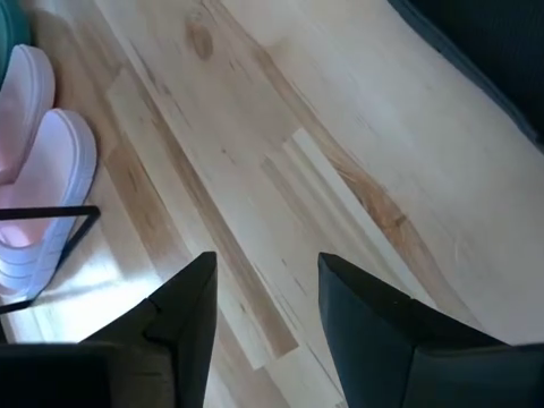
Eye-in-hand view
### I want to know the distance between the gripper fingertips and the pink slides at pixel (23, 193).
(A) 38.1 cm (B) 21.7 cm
(A)

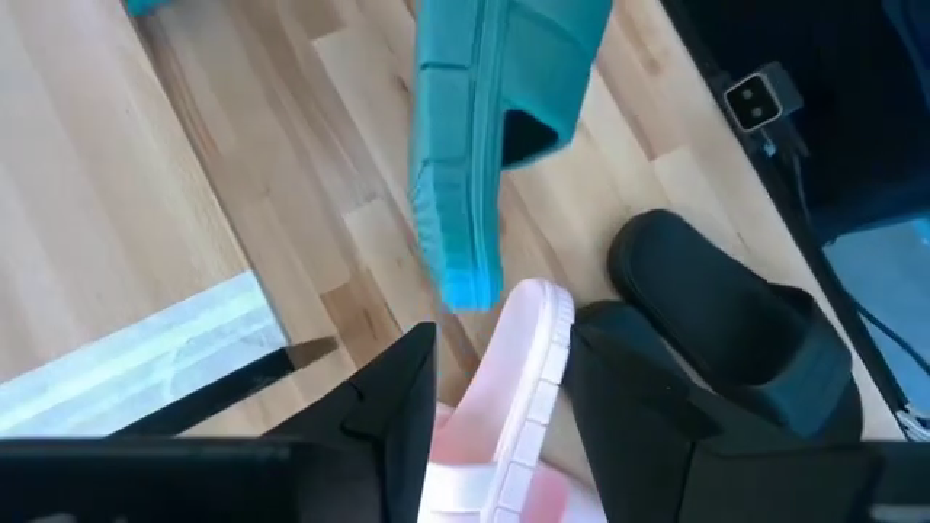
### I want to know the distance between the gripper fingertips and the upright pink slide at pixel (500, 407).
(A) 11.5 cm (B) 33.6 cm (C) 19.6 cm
(C)

